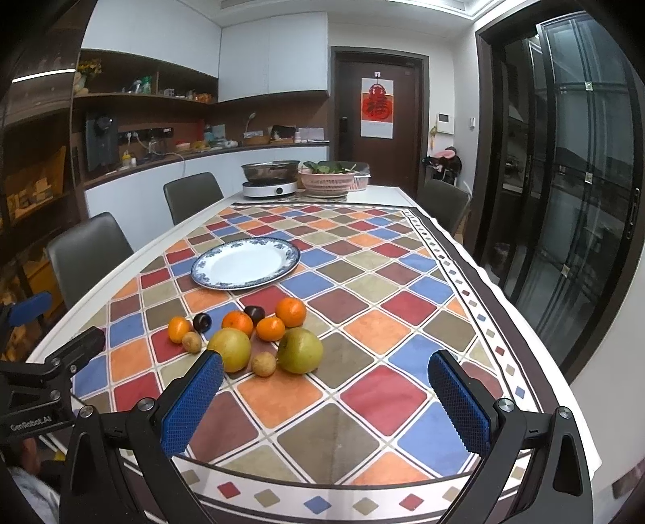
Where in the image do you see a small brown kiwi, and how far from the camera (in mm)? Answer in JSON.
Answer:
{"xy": [263, 364], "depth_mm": 244}

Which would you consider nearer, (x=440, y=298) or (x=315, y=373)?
(x=315, y=373)

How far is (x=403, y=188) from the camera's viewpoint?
248.2 cm

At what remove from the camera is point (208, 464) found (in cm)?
15.6

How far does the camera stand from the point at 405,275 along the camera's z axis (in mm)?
448

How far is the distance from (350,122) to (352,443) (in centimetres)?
266.7

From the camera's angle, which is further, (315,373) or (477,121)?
(477,121)

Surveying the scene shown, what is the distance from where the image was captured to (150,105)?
1.166m

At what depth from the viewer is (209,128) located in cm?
205.8

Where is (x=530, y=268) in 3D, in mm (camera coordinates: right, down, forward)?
(1254, -60, 1148)

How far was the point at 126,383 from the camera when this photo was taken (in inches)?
8.41

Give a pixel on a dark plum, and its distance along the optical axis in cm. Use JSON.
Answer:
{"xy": [254, 312], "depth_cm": 31.6}

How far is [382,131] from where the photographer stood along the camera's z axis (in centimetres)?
220.6

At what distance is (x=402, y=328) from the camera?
32.3 cm

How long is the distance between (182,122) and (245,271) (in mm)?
2187

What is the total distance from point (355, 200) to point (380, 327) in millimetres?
744

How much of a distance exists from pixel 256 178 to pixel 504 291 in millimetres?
1763

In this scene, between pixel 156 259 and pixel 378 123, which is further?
pixel 378 123

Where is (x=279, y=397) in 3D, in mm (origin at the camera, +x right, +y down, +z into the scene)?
(-48, 122, 230)
